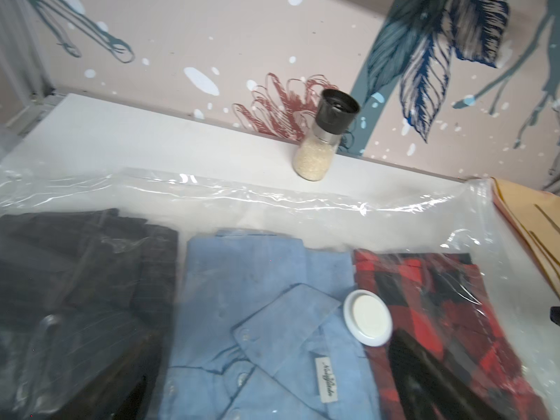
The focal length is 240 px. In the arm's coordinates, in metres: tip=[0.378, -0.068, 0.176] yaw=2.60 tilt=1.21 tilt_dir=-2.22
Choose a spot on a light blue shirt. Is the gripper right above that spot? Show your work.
Light blue shirt: at (264, 292)
Spot straight below the gripper: (227, 385)
Error right in the picture: about 0.029 m
Error up in the picture: about 0.078 m
Picture right, in the arm's axes = (cos(yaw), sin(yaw)) = (cos(2.60), sin(2.60)) = (-0.857, 0.516)
Picture up, in the arm's axes = (-sin(yaw), cos(yaw)) = (-0.516, -0.857)
Move = error right * picture right + error up * picture up = 0.029 * (-0.857, 0.516) + 0.078 * (-0.516, -0.857) = (-0.065, -0.052) m
Goal = tip + move = (0.378, -0.068) + (-0.065, -0.052) = (0.313, -0.120) m
Distance to move = sqrt((-0.065)^2 + (-0.052)^2) = 0.083 m
Lined up (within 0.02 m)? 0.083 >= 0.02, so no
